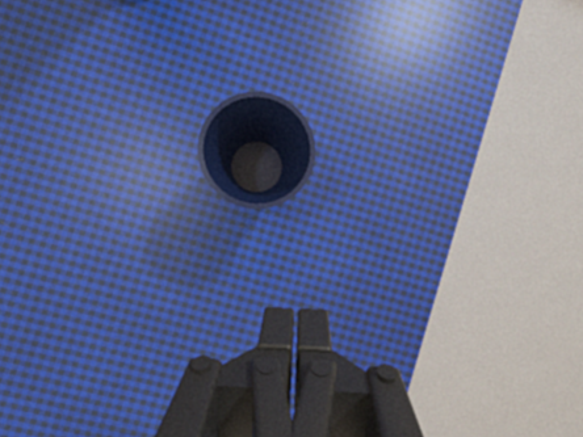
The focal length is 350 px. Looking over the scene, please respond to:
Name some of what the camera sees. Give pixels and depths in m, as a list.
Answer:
- cup (256, 150): 0.287 m

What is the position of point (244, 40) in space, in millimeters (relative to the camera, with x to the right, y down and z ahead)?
(-39, -151, 286)

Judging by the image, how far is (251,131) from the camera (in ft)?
0.849

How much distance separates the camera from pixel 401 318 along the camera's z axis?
0.312m

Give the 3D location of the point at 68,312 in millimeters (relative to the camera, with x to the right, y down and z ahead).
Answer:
(-178, 75, 282)

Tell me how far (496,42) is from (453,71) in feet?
0.165

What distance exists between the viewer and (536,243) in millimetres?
1178

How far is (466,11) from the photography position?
305 mm

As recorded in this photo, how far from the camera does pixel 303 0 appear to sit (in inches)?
11.41

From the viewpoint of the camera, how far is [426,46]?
30.3 cm

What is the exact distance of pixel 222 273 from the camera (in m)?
0.293

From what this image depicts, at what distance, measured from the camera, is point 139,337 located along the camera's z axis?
0.289 m

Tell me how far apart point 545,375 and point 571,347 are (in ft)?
0.448

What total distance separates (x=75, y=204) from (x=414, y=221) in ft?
0.932

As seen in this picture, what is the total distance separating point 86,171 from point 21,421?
20.4 cm
